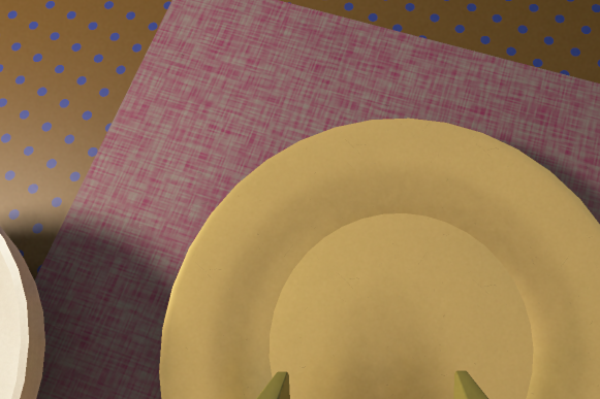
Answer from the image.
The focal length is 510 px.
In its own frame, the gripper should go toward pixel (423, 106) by 2.7 centimeters to the right and 7.1 centimeters up.
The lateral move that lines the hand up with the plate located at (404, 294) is 1.5 centimeters to the right.
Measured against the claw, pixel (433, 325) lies right.
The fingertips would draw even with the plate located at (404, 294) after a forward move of 8.8 centimeters.
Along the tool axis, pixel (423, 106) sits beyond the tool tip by 13.8 centimeters.
